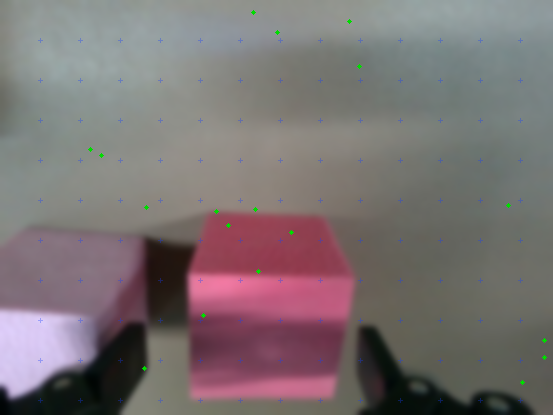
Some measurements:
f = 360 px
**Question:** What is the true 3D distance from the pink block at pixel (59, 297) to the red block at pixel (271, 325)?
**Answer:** 8.1 centimetres

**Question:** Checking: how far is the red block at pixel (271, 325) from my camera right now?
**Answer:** 13.4 centimetres

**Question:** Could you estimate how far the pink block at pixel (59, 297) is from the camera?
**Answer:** 13.3 centimetres

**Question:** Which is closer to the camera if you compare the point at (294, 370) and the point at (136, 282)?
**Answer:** the point at (294, 370)

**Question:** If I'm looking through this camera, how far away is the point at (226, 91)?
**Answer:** 16.0 centimetres

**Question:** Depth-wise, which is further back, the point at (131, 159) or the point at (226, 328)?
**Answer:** the point at (131, 159)

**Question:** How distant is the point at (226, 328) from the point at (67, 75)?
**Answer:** 12.6 centimetres

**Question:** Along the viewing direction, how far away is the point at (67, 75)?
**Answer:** 15.3 centimetres

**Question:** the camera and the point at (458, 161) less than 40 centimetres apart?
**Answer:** yep

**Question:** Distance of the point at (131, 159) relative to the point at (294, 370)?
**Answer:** 11.9 centimetres

